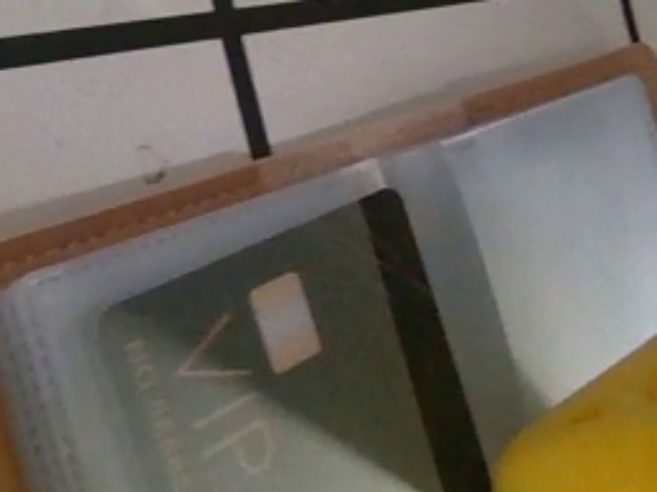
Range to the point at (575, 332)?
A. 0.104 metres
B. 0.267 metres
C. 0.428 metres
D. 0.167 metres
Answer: D
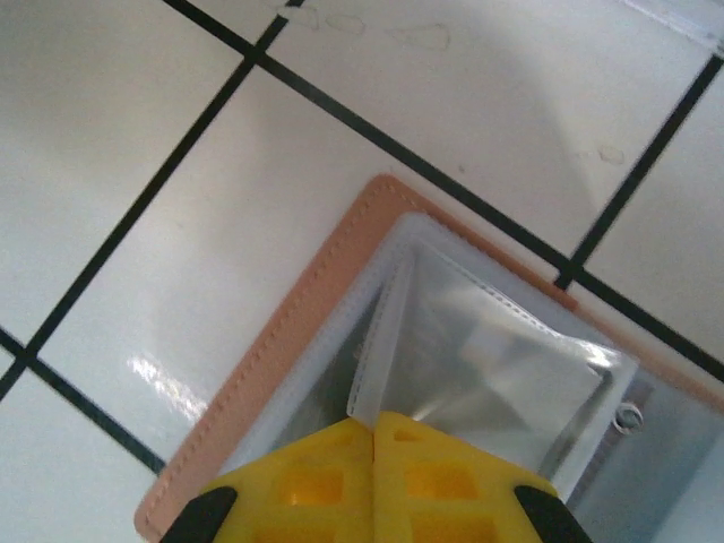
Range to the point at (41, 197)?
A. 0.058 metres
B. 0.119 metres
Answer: B
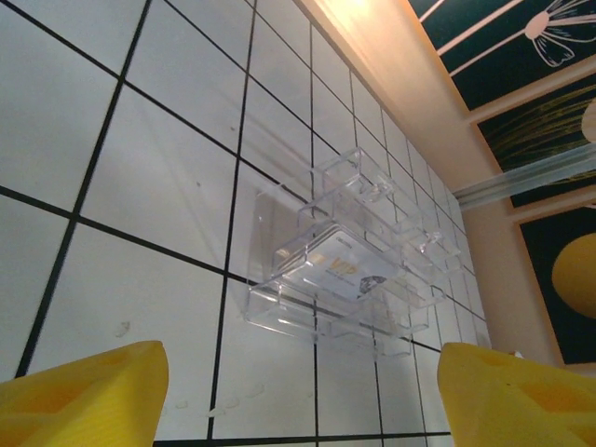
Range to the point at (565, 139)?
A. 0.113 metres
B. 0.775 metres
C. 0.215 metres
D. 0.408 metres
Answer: B
